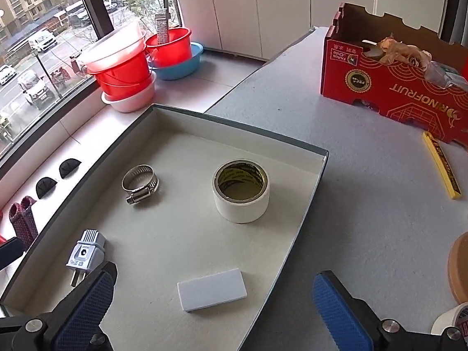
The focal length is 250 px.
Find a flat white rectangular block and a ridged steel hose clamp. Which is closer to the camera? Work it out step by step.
Flat white rectangular block: at (212, 290), depth ~ 17.8 cm
Ridged steel hose clamp: at (140, 182), depth ~ 25.2 cm
Compare the depths: 17.8 < 25.2
Closer: flat white rectangular block
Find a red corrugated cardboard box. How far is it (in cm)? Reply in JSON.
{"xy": [412, 90], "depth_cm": 21.1}
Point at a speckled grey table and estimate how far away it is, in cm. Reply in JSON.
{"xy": [367, 182], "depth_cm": 22.0}
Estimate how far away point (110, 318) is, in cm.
18.5
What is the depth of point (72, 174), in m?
0.808
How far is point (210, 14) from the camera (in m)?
1.185
